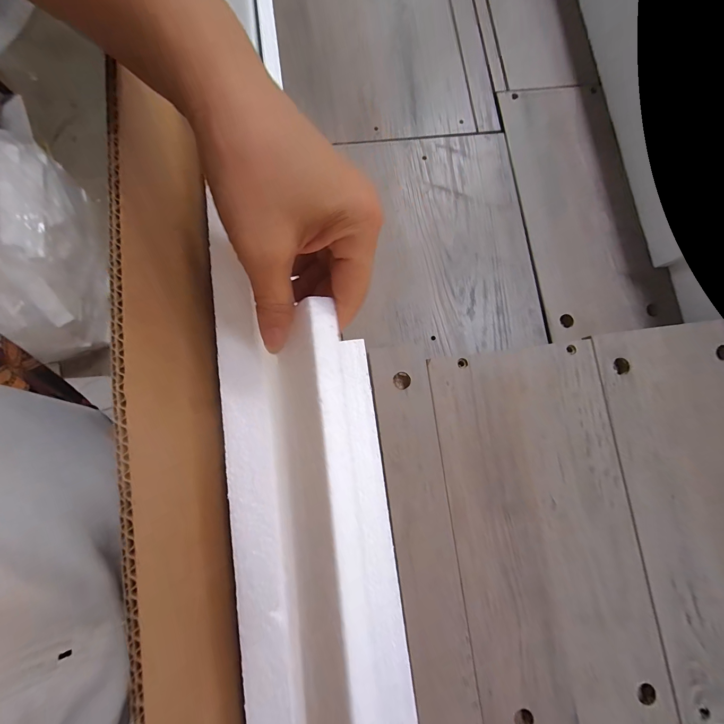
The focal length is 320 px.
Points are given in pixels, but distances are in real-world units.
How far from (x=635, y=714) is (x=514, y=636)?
0.101 m

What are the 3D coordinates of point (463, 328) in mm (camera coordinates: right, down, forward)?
(103, -34, 328)

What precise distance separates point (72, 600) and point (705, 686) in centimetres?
42.6

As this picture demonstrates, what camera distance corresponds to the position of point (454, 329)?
1.073 ft

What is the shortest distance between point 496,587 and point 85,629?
0.258 meters

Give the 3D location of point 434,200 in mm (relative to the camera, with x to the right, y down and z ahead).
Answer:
(78, -172, 346)

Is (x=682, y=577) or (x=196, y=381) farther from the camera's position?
(x=682, y=577)

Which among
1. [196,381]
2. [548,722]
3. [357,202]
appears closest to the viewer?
[357,202]

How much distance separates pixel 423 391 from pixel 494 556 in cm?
13.8

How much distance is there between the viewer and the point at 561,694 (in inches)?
9.46

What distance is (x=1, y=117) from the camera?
1.280 m

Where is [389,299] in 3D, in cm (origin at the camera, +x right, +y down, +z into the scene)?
(2.7, -6.3, 32.2)

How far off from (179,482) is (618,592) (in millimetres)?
323

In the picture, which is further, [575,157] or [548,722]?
[575,157]

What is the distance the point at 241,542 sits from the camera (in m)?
0.187

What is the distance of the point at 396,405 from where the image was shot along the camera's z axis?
263 mm

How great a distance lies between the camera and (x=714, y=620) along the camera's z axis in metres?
0.250

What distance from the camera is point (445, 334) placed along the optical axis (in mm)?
325

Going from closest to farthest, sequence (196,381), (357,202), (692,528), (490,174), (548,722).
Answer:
(357,202) → (196,381) → (548,722) → (692,528) → (490,174)

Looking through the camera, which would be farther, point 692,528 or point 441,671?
point 692,528

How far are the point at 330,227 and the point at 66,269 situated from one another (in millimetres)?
1123

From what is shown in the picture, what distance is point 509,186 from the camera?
0.355m

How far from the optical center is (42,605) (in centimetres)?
13.6
